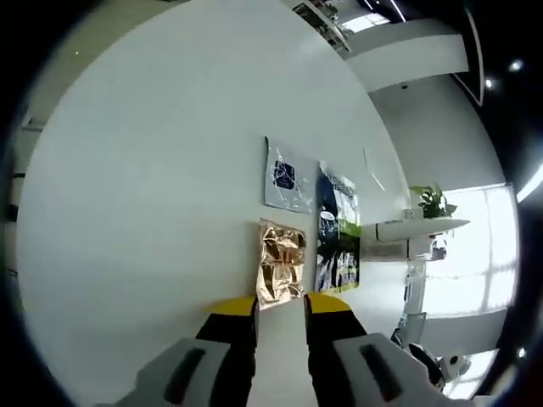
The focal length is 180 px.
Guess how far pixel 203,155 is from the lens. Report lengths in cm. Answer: Approx. 10.9 centimetres
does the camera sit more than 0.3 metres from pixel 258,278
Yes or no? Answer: No
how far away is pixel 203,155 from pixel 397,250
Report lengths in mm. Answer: Approx. 258 millimetres
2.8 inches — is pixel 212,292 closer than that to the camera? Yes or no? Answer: No
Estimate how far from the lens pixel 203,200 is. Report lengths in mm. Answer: Approx. 107 millimetres
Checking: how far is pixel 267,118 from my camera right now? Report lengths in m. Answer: Approx. 0.156 metres
